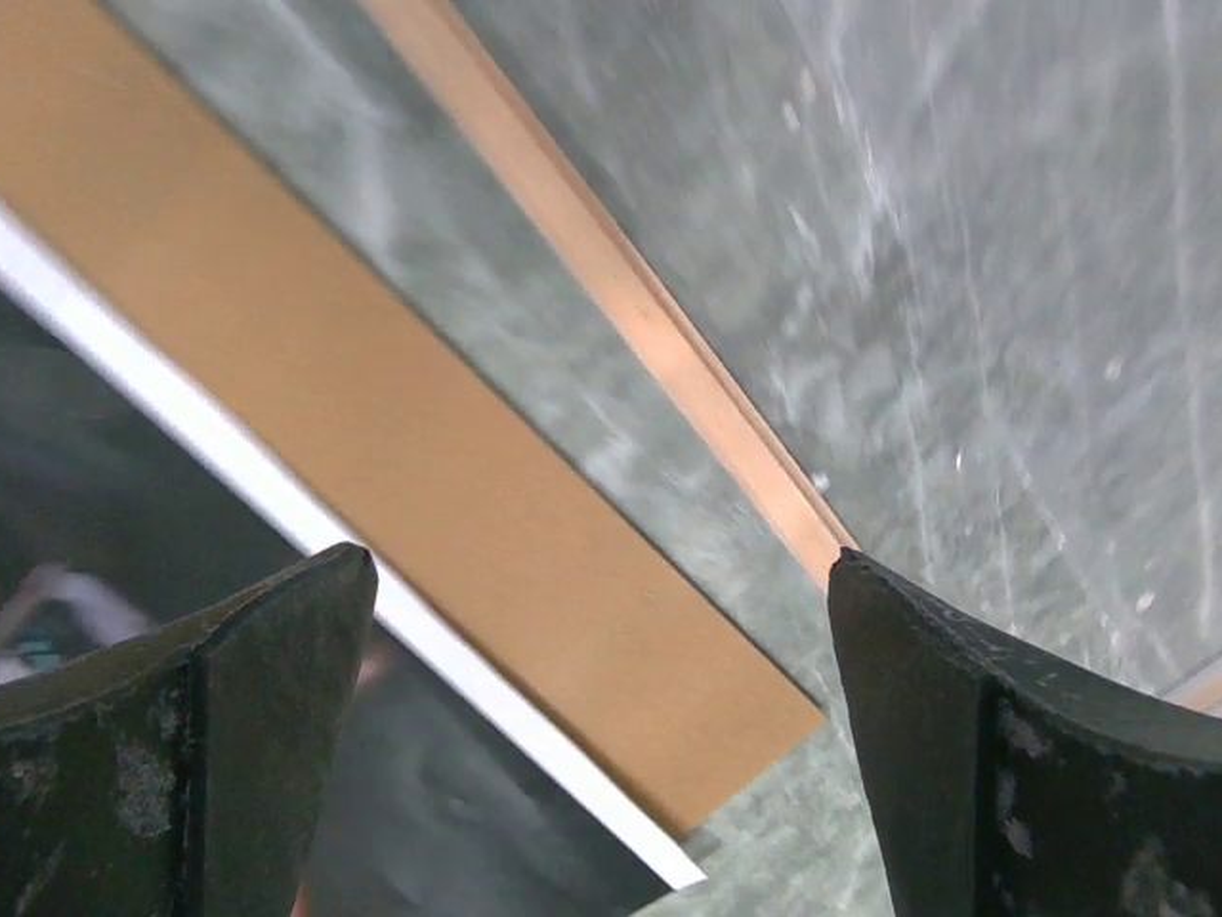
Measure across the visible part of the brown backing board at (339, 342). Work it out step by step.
Actual size ≈ 6.3 cm
Edge pixels: (255, 432), (389, 289)
Size in pixels = √((389 - 255)² + (432 - 289)²) = 196 px
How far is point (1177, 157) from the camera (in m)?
0.270
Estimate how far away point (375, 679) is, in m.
0.294
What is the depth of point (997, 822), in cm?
8.1
